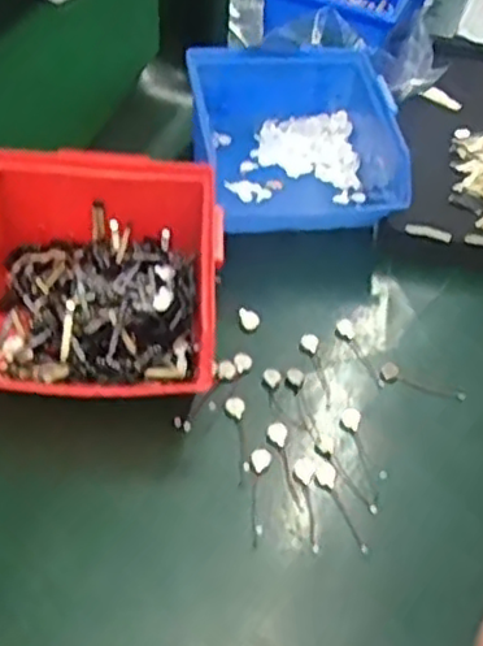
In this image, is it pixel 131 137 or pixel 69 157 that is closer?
pixel 69 157

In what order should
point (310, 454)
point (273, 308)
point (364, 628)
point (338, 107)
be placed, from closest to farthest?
point (364, 628), point (310, 454), point (273, 308), point (338, 107)

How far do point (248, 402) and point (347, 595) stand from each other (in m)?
0.110

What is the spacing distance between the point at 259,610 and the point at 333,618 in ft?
0.105

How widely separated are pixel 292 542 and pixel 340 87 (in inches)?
12.22

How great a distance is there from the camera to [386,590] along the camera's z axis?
1.186 ft

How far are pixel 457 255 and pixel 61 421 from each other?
250 millimetres

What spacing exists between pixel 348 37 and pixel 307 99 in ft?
0.183

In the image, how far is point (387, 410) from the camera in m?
0.426

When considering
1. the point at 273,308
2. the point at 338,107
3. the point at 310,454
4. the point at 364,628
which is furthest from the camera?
the point at 338,107

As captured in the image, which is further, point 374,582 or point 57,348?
point 57,348

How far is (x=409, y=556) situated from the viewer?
0.374 metres

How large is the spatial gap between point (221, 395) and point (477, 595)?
0.156m

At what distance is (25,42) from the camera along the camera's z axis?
66.5 cm

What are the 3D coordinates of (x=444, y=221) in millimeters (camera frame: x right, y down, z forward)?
(127, -63, 499)

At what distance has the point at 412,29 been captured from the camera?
0.630 metres

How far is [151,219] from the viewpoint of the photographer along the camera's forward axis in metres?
0.456

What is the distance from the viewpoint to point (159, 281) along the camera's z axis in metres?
0.444

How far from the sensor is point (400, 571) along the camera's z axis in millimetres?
369

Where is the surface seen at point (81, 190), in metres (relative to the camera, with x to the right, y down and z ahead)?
(-0.087, -0.072, 0.443)

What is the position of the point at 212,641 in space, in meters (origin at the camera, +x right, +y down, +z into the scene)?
(-0.012, 0.133, 0.341)

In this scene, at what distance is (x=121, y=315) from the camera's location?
41.0 cm

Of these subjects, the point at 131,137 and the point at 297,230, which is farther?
the point at 131,137
